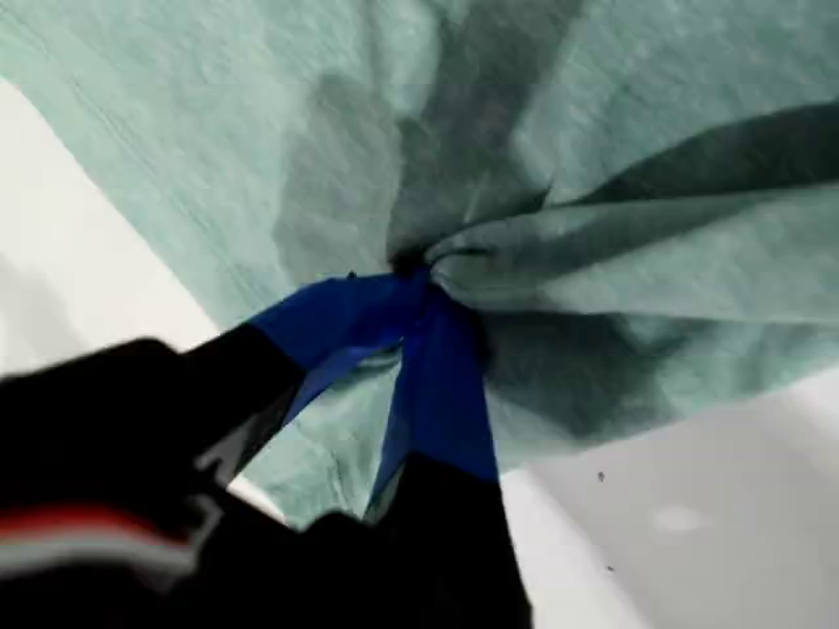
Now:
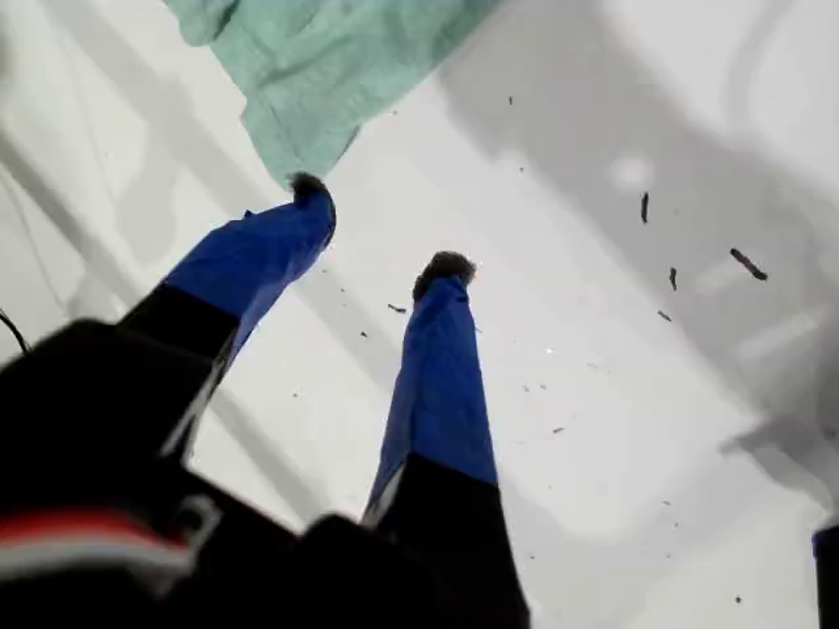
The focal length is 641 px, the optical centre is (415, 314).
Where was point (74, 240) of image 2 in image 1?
out of view
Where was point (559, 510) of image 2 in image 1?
out of view
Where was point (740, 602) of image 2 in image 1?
out of view
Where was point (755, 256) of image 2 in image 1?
out of view
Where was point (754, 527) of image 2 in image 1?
out of view
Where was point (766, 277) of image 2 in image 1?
out of view
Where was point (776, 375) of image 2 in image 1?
out of view
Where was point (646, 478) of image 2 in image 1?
out of view
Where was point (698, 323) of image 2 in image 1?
out of view
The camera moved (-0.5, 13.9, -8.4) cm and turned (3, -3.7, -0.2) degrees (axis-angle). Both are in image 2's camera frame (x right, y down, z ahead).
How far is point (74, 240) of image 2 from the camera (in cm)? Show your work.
Same point in image 1: out of view, so can't triangulate
Depth by eye ~ 45.8 cm
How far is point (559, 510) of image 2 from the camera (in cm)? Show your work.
Same point in image 1: out of view, so can't triangulate
Depth by eye ~ 33.5 cm
